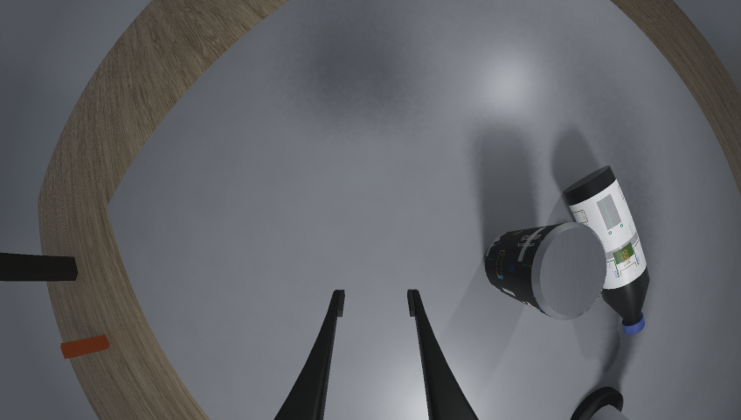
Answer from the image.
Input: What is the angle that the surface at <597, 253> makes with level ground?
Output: 0 degrees
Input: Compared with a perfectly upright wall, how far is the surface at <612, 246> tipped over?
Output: 47 degrees
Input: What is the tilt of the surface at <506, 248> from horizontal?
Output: 90 degrees
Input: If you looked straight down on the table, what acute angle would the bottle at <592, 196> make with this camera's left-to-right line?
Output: 64 degrees
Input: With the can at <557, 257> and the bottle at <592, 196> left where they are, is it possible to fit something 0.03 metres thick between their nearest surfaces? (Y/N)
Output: Y
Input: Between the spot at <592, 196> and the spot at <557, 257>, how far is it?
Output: 0.12 metres
